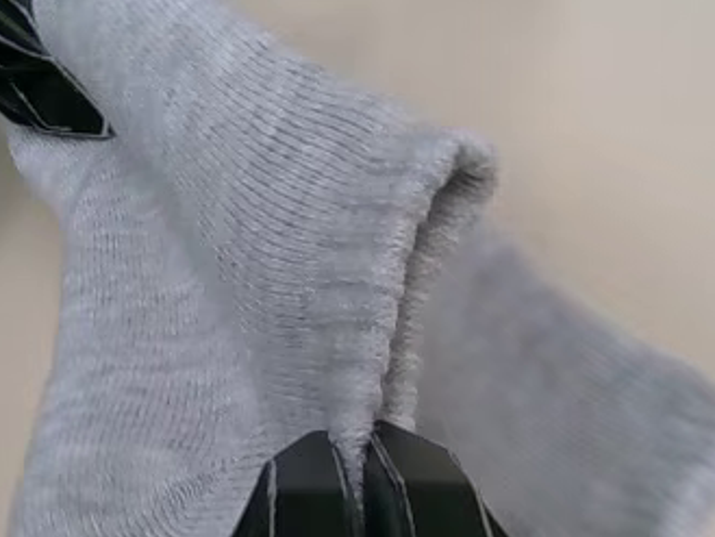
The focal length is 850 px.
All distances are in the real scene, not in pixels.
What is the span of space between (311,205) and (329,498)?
0.042m

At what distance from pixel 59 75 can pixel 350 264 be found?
12.4 centimetres

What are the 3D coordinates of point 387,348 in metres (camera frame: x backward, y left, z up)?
(-0.094, -0.003, -0.009)

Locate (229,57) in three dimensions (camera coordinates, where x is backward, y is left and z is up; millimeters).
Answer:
(-130, 19, 31)

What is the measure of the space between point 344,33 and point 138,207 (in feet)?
0.345

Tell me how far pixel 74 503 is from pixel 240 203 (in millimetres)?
63

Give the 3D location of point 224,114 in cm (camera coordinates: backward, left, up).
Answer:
(-12.3, 1.9, 2.2)

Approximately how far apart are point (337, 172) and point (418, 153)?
10 mm

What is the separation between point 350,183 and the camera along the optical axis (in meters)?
0.102

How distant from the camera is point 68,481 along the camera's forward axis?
14.3cm

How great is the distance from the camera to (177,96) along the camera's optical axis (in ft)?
0.445

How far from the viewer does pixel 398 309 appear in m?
0.097

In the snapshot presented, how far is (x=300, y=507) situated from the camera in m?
0.071

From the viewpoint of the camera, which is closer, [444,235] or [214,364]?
[444,235]

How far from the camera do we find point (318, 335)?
100mm

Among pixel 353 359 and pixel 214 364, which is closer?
pixel 353 359

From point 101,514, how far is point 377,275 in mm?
71

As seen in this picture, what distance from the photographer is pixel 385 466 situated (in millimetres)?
80

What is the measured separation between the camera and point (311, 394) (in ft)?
0.325

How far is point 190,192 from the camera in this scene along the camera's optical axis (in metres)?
0.128
